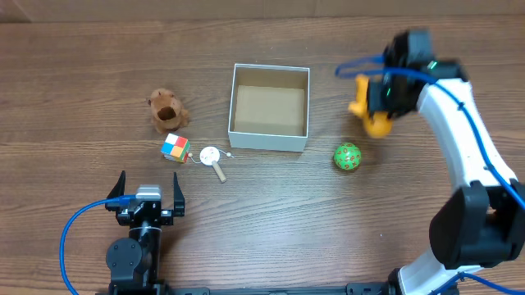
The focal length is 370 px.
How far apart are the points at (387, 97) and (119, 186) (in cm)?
54.0
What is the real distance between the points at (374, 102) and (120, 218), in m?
0.53
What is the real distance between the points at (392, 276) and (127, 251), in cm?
48.8
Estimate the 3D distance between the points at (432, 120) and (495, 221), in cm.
16.0
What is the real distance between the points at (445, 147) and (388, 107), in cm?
24.0
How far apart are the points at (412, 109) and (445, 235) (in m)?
0.33
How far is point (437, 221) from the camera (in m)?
0.50
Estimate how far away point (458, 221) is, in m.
0.45
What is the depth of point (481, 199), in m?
0.43
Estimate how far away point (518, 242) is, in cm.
46.1
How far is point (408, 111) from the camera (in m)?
0.75
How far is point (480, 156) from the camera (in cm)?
46.8
